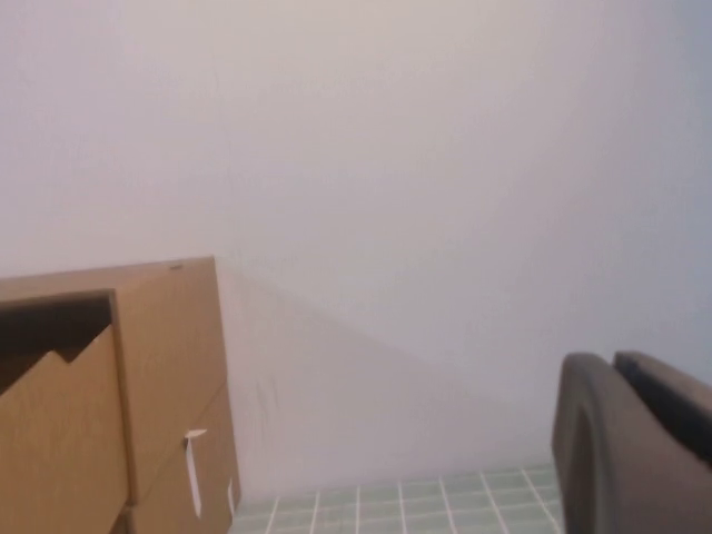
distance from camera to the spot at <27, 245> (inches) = 30
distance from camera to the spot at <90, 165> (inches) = 29
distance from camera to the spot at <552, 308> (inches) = 30
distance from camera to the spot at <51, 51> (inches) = 29
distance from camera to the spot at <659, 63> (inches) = 29
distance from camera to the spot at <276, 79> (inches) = 29
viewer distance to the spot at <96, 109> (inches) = 29
